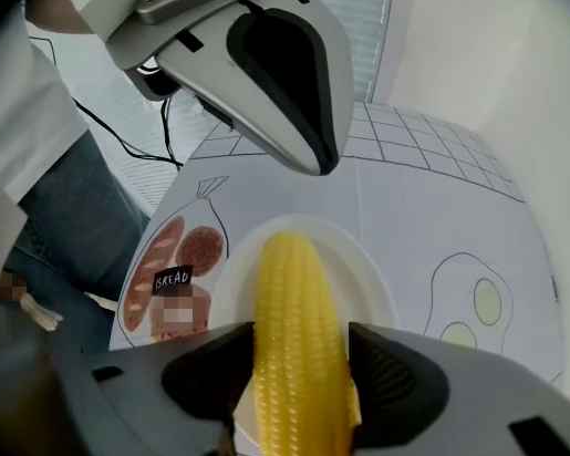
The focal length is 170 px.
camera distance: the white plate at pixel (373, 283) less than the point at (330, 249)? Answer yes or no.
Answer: Yes.
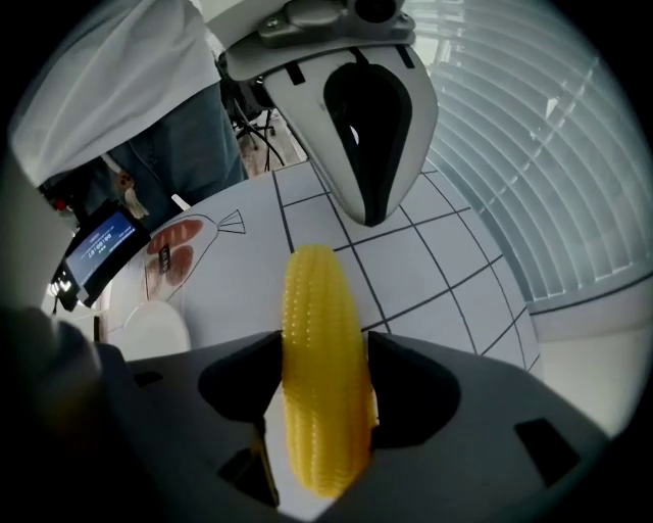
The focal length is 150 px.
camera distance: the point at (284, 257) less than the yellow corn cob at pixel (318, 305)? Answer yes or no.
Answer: No.
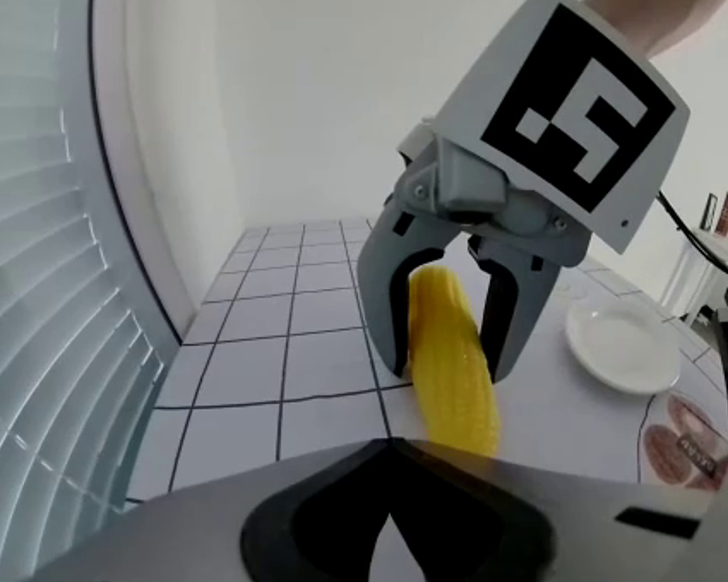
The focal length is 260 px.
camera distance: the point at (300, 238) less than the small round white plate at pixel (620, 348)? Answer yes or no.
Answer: No.
